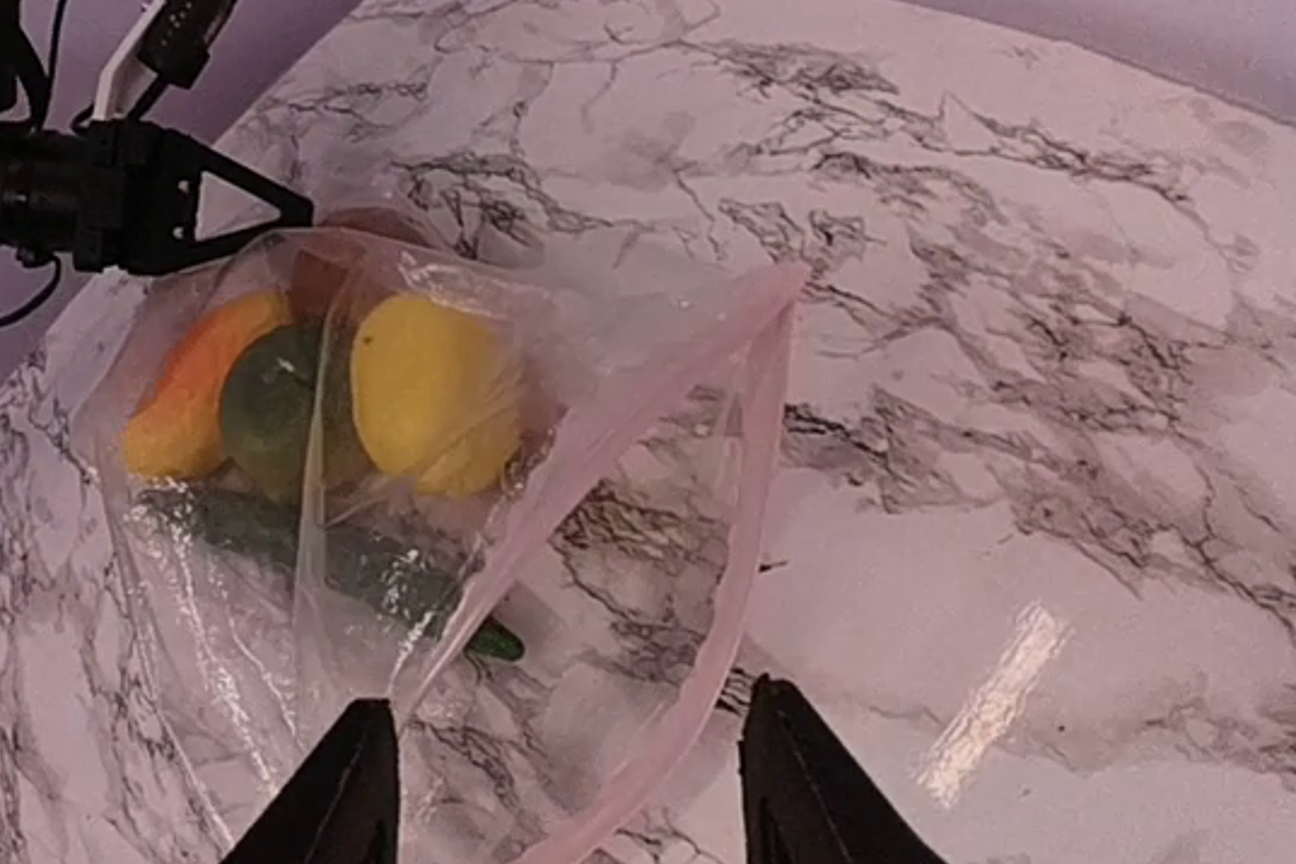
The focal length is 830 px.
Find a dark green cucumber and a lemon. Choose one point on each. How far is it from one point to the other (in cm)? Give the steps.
Dark green cucumber: at (382, 573), depth ≈ 29.5 cm
Lemon: at (435, 380), depth ≈ 29.4 cm
Gap in the image plane ≈ 7.6 cm
Depth gap = 29.5 − 29.4 = 0.1 cm
Straight-line distance = √(gap in the image plane² + depth gap²) = √(7.6² + 0.1²) = 7.6 cm
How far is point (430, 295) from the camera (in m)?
0.32
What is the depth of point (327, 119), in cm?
53.4
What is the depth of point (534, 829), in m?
0.24
